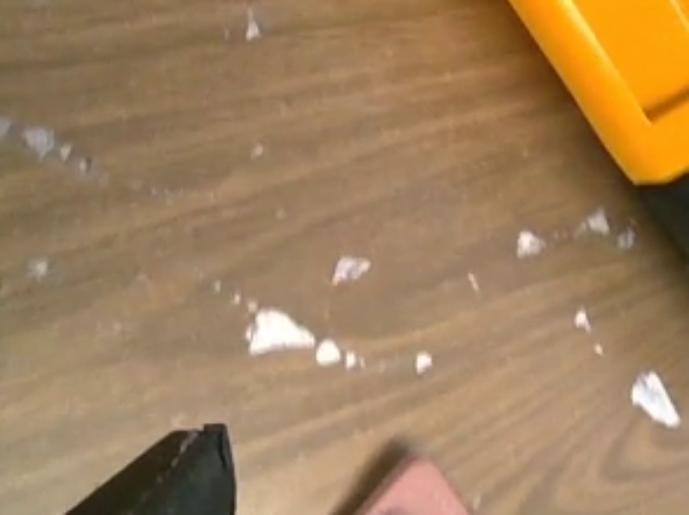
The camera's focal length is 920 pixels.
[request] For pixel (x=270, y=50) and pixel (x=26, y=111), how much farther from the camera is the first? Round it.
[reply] 2cm.
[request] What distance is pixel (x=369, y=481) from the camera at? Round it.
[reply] 18cm.
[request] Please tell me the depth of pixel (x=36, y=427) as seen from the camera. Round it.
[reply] 15cm.
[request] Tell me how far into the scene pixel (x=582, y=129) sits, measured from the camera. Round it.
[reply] 22cm.
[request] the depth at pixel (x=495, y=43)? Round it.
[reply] 20cm.
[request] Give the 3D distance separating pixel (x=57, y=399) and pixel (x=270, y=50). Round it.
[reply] 7cm.
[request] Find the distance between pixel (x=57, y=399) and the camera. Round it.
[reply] 15cm.
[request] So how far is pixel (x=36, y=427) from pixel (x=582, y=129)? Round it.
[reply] 14cm.
